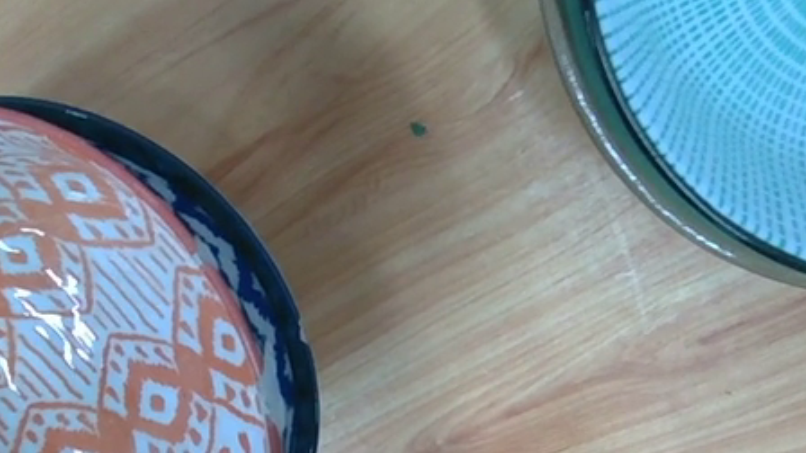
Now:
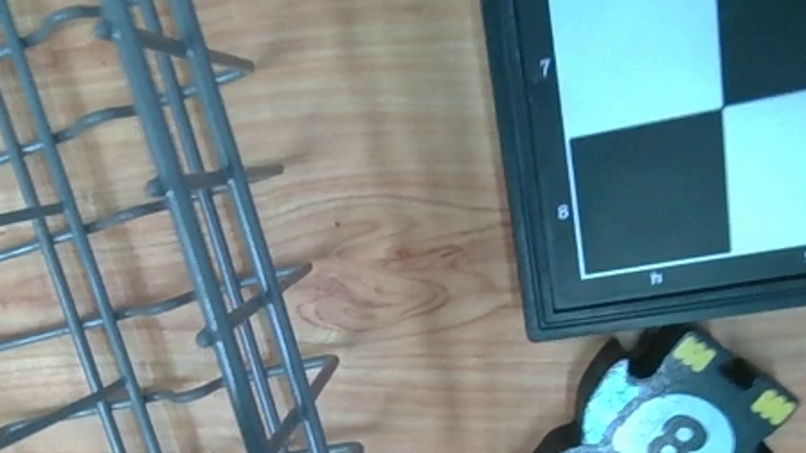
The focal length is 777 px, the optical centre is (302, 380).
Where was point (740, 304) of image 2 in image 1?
out of view
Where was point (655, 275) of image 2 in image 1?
out of view
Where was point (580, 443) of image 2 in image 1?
out of view
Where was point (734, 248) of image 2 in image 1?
out of view
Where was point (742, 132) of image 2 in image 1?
out of view
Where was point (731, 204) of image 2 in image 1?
out of view
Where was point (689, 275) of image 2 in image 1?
out of view
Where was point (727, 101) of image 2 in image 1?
out of view
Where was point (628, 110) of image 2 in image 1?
out of view
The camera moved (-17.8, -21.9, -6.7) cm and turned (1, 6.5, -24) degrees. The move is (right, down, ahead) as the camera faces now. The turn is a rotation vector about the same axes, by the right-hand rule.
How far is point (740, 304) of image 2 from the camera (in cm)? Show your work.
Match in image 1: out of view, so can't triangulate
Estimated depth ~ 19.5 cm
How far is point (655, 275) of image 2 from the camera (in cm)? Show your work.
Match in image 1: out of view, so can't triangulate
Estimated depth ~ 19.7 cm
